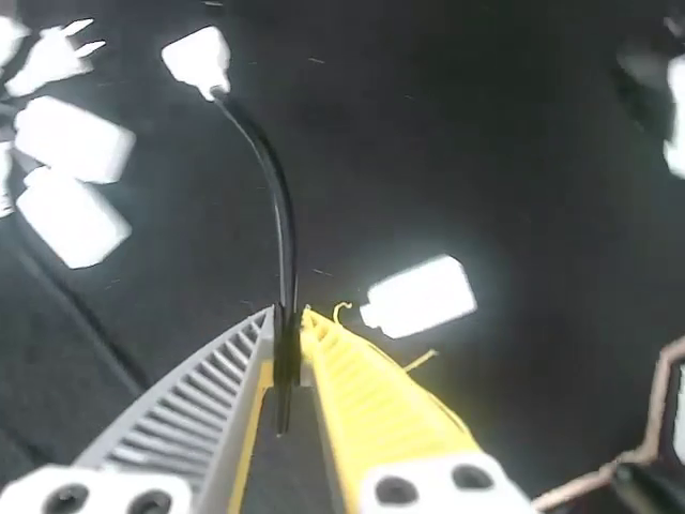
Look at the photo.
**From the camera, how far is the point at (234, 266)?**
It's roughly 28.3 cm from the lens.

**How far off is the point at (33, 278) from whoever took this picture?**
It's about 29.4 cm away.

**Let me know the depth of the point at (560, 275).**
That's 27.1 cm.

**How far back from the lens is the point at (641, 154)?**
26.5 cm.

